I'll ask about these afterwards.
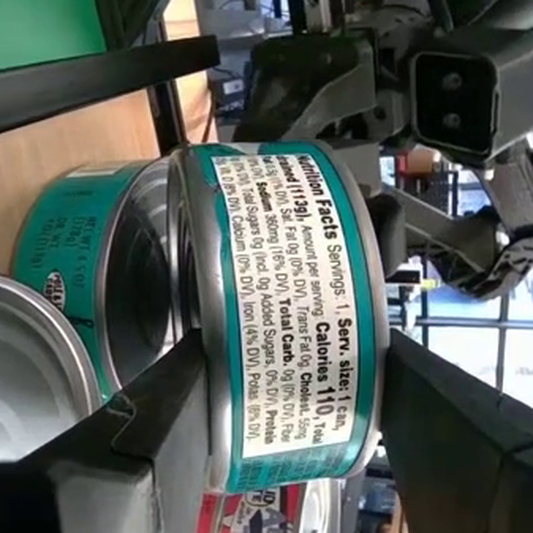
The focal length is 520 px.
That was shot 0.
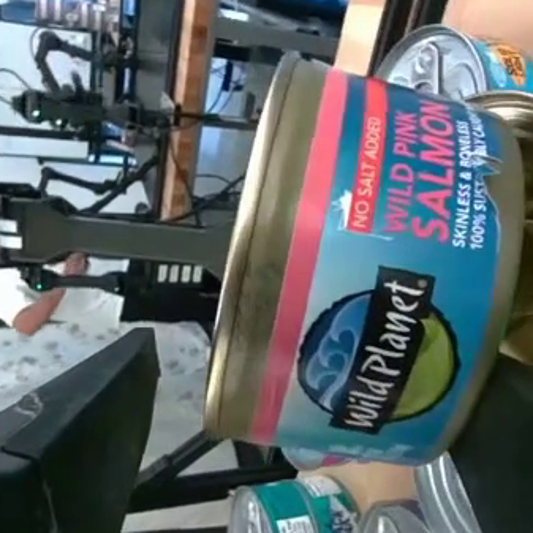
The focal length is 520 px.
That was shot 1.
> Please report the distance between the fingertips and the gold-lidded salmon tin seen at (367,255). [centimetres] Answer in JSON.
{"answer_cm": 4}
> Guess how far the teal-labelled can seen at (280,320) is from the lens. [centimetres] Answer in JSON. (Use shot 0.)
{"answer_cm": 9}
